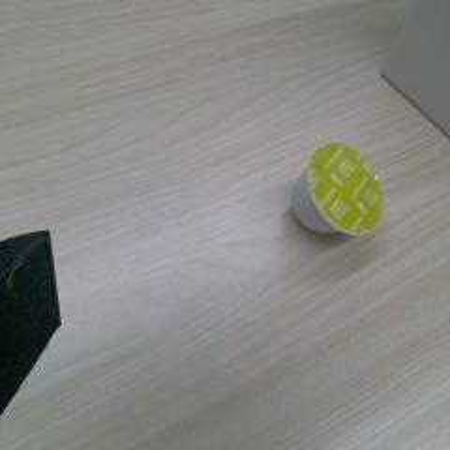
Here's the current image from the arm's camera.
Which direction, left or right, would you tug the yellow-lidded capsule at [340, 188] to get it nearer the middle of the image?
Left
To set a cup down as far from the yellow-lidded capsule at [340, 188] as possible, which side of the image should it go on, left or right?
Left
